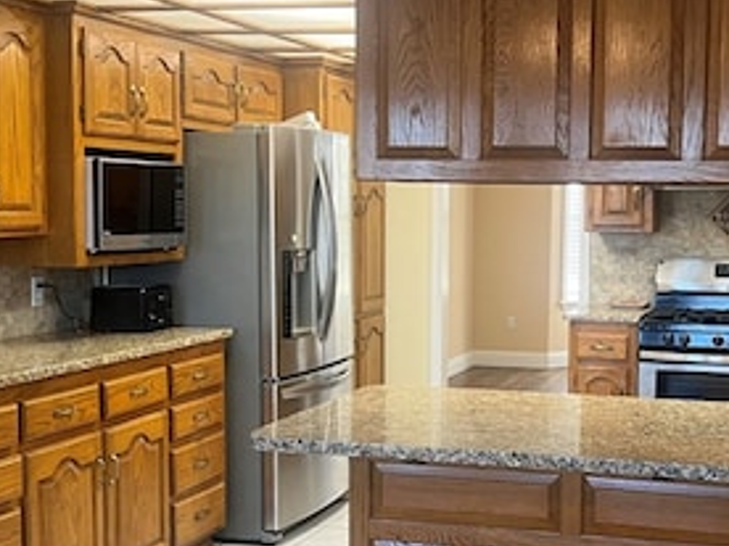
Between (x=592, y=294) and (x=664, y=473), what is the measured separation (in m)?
3.58

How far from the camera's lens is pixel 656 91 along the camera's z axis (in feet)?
9.19

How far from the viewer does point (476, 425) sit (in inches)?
116

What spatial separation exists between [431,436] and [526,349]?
7.76 meters

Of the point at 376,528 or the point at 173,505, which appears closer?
the point at 376,528

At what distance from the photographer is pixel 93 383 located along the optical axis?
14.2ft

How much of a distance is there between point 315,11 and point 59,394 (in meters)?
1.73

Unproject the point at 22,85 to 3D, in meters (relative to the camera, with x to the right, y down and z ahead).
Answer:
(-1.25, -0.69, 4.52)

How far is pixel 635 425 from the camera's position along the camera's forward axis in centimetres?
294

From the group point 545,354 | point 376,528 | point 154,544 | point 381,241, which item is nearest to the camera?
point 376,528

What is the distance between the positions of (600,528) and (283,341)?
2710mm

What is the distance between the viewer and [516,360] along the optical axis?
34.4 feet

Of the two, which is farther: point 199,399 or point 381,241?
point 381,241

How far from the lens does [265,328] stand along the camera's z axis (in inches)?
204

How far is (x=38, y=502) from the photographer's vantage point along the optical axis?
4017 mm

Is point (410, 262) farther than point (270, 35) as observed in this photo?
Yes

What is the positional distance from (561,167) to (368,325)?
11.7ft

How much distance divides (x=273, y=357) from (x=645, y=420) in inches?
97.3

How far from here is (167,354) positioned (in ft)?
15.8

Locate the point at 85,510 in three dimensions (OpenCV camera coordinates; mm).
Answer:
(-980, 850, 4267)

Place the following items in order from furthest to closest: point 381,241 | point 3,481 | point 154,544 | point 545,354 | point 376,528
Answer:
point 545,354
point 381,241
point 154,544
point 3,481
point 376,528

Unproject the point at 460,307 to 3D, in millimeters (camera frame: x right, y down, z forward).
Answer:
(874, 311, 10393)

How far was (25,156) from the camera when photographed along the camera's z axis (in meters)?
4.52
